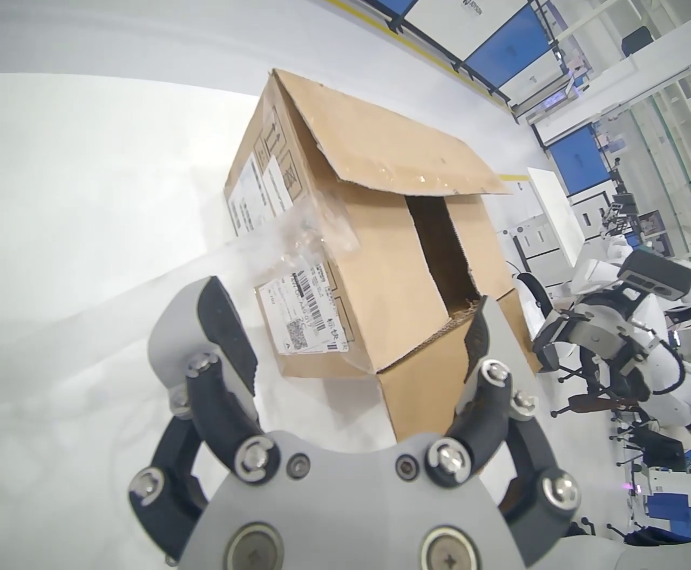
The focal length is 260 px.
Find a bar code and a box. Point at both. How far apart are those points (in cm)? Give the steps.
Bar code: pixel (317, 321), depth ≈ 20.4 cm
Box: pixel (394, 258), depth ≈ 21.9 cm
Gap across the image ≈ 8.1 cm
Depth gap = 21.9 − 20.4 = 1.5 cm
Distance = √(gap across the image² + depth gap²) = √(8.1² + 1.5²) = 8.2 cm
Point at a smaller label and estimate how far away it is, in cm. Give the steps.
Position in the image: (298, 303)
Edge pixels: (289, 275), (314, 353)
Size in pixels = √((314 − 289)² + (353 − 275)²) = 82 px
Physical size ≈ 6.9 cm
Depth = focal length × physical size ÷ size in pixels = 260 × 6.9 ÷ 82 = 21.9 cm
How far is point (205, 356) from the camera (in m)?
0.08
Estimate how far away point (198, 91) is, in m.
0.32
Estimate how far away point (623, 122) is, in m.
4.35
